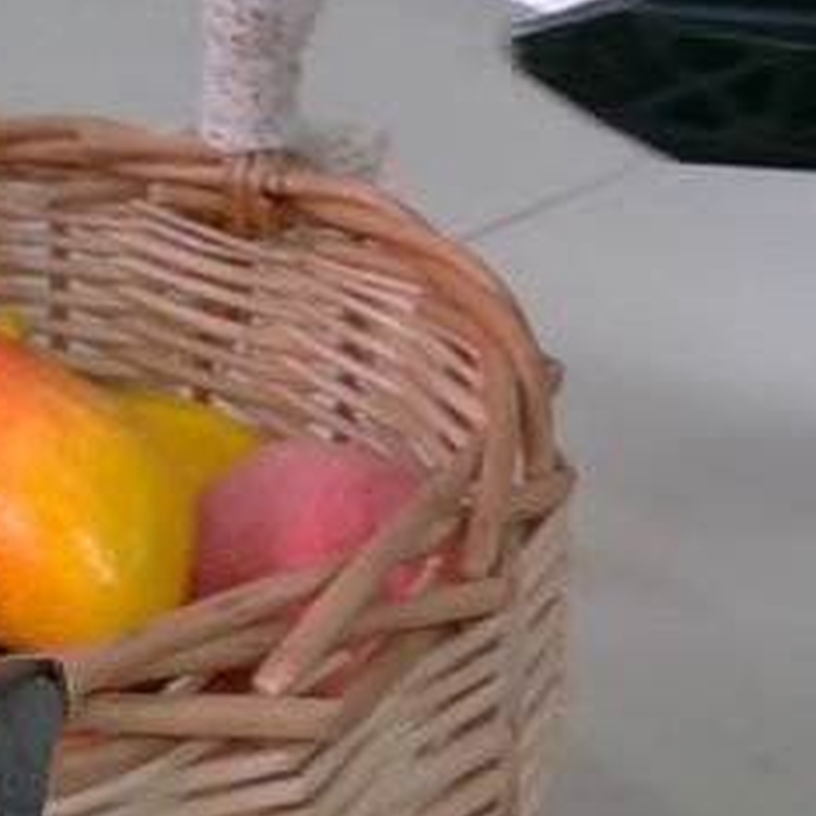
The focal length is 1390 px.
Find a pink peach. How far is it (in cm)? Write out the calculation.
Pixel: (323, 520)
Endpoints: (198, 531), (406, 470)
Size in pixels = sqrt((406 - 198)^2 + (531 - 470)^2) = 217 px
Physical size: about 3.8 cm
Distance from the camera = focal length * physical size / size in pixels = 1390 * 3.8 / 217 = 24.3 cm
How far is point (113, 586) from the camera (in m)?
0.218
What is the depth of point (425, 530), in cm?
17.4
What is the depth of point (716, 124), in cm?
19.4
